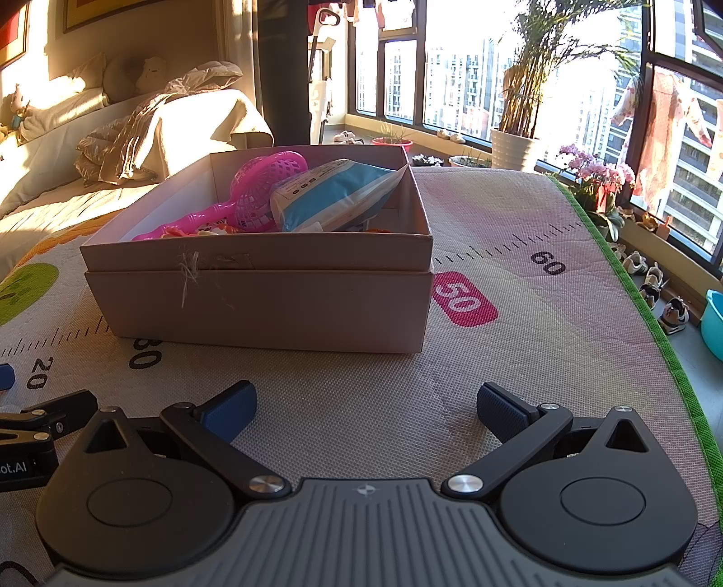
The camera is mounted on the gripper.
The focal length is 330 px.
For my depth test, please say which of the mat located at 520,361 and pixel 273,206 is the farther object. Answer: pixel 273,206
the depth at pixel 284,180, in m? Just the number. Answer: 0.231
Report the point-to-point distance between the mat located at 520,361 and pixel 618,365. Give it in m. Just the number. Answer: 0.071
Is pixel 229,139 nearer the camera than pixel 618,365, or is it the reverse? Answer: pixel 618,365
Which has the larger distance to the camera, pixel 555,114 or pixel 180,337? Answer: pixel 555,114
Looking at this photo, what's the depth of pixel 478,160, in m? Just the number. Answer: 2.123
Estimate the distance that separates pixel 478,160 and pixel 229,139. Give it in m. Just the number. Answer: 1.861
